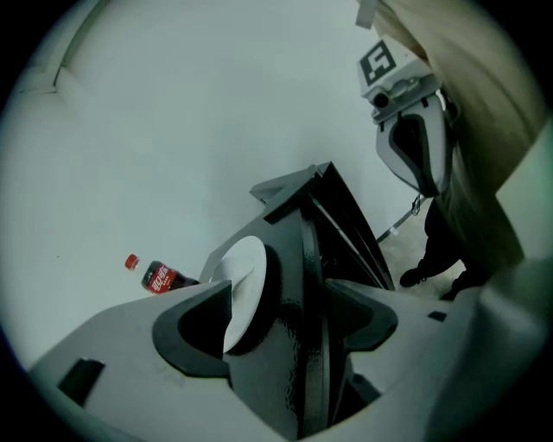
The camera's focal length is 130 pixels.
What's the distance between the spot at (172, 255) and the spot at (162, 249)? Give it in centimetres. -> 6.0 centimetres
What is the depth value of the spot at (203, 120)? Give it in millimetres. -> 372 millimetres
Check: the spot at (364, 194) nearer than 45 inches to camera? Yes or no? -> Yes
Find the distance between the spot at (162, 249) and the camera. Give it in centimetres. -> 51.2 centimetres
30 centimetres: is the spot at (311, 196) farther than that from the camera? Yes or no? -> No
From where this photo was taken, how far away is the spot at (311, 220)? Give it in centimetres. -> 14.1 centimetres
